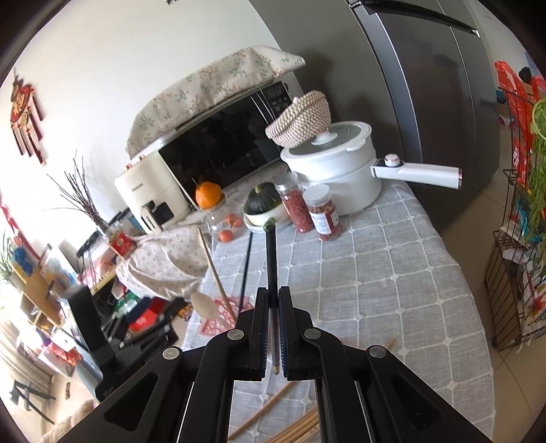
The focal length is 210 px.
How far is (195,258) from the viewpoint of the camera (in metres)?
0.763

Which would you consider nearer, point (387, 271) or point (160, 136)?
point (387, 271)

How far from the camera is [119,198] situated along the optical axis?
2.735 feet

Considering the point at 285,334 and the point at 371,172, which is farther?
the point at 371,172

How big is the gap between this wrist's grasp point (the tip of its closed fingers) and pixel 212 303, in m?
0.230

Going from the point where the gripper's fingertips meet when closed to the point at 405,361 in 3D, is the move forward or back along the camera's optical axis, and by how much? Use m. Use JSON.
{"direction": "forward", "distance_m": 0.087}

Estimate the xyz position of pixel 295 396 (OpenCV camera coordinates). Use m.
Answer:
(0.031, 0.238, 0.252)

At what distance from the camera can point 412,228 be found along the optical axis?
37.0 centimetres

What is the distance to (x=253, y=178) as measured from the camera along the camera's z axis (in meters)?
0.685

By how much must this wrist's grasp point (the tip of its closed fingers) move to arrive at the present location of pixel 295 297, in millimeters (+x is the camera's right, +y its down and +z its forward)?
(39, 76, 269)

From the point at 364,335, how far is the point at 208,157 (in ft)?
2.013

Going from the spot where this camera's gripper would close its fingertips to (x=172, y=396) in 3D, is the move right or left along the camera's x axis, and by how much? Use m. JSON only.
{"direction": "left", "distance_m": 0.034}

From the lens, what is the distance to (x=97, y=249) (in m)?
0.880

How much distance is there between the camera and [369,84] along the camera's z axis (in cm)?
41.5

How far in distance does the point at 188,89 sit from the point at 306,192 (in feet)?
1.481

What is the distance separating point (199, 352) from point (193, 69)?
39.95 inches

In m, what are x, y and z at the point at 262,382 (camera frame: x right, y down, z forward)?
(-0.021, 0.237, 0.292)

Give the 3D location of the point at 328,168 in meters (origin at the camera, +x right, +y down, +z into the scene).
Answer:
(0.110, -0.145, 0.404)

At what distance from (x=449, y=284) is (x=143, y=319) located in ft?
4.363

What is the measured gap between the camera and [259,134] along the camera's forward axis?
0.599 meters

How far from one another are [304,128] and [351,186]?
0.162m

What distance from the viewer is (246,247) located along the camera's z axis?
58.4 centimetres

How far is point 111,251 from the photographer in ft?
2.801

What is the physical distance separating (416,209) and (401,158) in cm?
20.5

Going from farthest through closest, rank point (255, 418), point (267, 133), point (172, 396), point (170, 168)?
point (170, 168), point (267, 133), point (255, 418), point (172, 396)

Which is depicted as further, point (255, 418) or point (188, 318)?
point (188, 318)

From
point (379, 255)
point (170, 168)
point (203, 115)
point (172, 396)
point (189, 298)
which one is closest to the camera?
point (172, 396)
